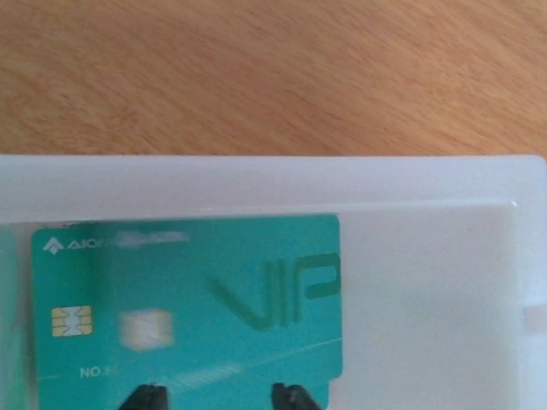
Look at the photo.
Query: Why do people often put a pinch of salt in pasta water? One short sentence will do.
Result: Salt gives the pasta more flavour as it cooks.
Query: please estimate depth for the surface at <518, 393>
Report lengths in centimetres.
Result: roughly 11.3 centimeters
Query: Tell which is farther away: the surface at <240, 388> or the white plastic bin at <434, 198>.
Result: the surface at <240, 388>
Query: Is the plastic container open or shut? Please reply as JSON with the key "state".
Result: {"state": "open"}
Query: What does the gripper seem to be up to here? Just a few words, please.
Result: Handling a card in a bin
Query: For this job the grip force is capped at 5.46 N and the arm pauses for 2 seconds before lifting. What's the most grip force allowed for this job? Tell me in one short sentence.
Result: The grip force is capped at 5.46 N.
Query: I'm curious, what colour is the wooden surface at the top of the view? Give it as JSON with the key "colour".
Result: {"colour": "brown"}
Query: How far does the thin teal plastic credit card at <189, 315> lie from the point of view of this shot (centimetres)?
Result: roughly 15.3 centimeters
